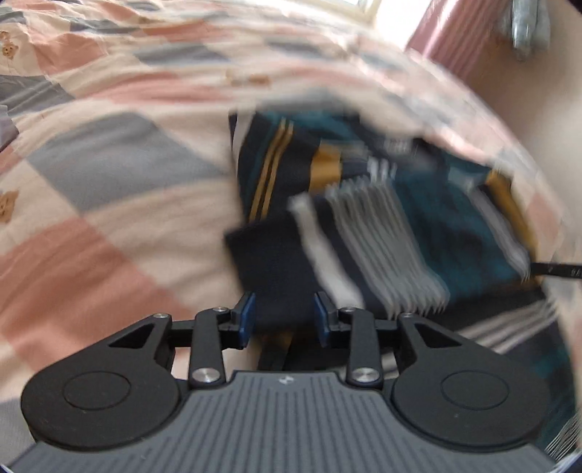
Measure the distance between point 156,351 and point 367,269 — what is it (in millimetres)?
165

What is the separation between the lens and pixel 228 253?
0.197m

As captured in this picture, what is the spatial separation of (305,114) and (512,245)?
335 millimetres

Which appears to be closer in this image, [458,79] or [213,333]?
[213,333]

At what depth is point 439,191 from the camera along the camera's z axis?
0.256 metres

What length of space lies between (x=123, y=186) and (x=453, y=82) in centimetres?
113.4

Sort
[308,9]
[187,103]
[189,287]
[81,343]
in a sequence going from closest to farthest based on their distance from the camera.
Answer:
1. [81,343]
2. [189,287]
3. [187,103]
4. [308,9]

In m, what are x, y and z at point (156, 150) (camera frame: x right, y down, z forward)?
(-0.121, -0.075, 0.218)

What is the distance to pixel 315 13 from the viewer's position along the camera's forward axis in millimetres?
1335

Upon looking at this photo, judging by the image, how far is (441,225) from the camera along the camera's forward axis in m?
0.234

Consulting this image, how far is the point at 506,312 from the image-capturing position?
213 millimetres

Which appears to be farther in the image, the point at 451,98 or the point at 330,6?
the point at 330,6

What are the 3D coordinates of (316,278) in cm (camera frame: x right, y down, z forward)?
(1.8, 3.2, 18.6)

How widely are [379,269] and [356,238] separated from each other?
31mm

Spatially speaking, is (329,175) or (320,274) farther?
(329,175)

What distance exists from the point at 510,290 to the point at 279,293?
0.907ft

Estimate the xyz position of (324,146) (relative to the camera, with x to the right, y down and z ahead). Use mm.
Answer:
(37, -90, 272)

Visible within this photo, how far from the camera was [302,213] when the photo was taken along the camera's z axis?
213 millimetres

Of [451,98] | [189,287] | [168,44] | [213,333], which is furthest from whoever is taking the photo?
[451,98]

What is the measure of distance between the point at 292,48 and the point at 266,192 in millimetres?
438

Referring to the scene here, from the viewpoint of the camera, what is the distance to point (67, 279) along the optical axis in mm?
136

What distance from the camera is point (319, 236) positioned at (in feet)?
0.678

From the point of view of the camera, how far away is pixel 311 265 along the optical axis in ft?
0.629
